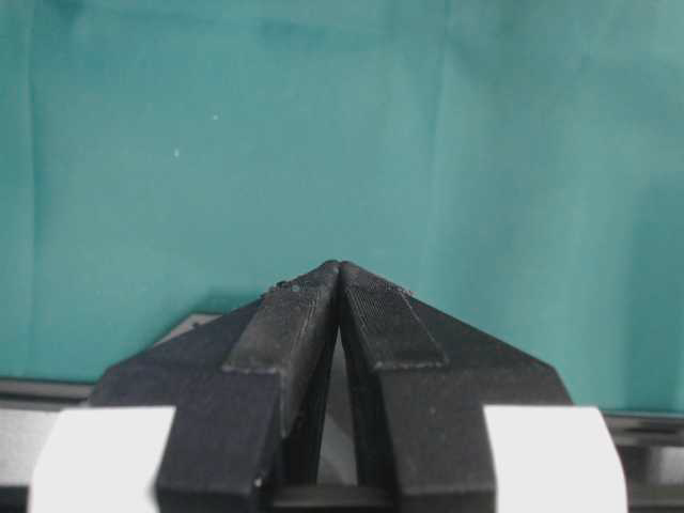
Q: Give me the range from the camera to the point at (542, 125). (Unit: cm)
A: 44.1
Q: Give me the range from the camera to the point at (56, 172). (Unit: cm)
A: 42.5
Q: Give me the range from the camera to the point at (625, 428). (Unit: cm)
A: 47.2
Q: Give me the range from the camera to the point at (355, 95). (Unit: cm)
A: 42.9
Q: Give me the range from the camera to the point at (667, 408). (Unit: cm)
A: 48.3
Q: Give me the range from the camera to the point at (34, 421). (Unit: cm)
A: 45.4
